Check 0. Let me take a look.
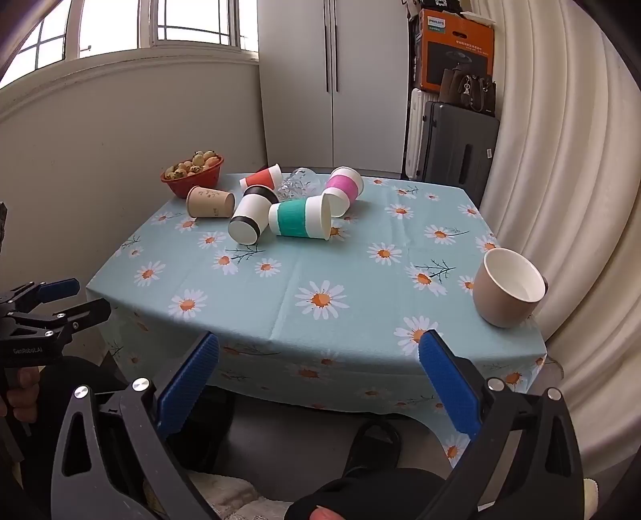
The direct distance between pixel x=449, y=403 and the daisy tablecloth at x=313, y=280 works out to 273 mm.
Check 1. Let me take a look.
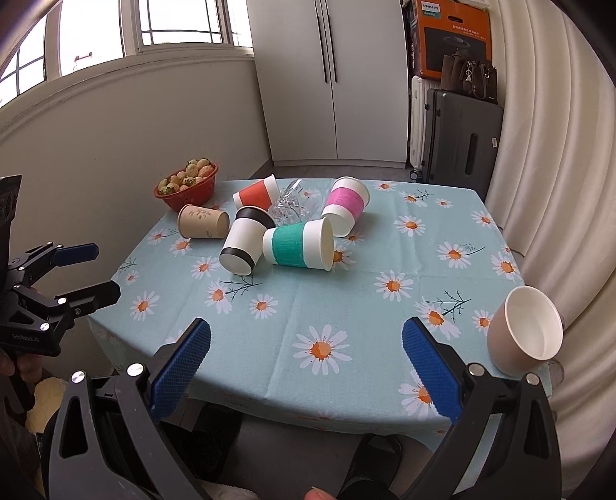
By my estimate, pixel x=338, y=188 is 397 mm from the camera.
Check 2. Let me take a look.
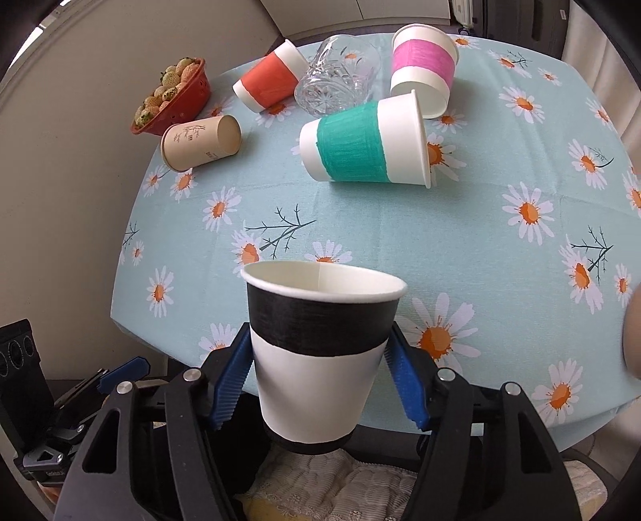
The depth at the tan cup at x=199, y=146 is 235 mm.
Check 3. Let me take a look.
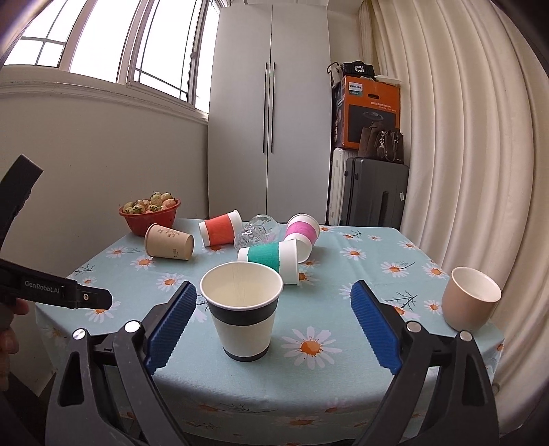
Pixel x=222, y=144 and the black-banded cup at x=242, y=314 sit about 1665 mm from each other.
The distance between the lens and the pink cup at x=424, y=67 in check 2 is 144 mm.
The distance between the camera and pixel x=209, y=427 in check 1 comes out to 463 mm.
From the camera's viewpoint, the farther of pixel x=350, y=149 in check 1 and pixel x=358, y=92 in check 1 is pixel x=350, y=149 in check 1.
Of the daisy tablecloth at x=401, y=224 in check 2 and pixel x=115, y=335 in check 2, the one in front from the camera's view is the daisy tablecloth at x=401, y=224 in check 2.
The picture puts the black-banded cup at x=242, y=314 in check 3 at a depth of 158 mm.
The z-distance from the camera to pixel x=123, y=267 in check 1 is 415 mm.
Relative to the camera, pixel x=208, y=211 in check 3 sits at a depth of 1824 mm.
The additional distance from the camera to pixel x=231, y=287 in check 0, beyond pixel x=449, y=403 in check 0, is 260 mm.
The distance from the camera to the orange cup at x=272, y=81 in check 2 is 222 mm.
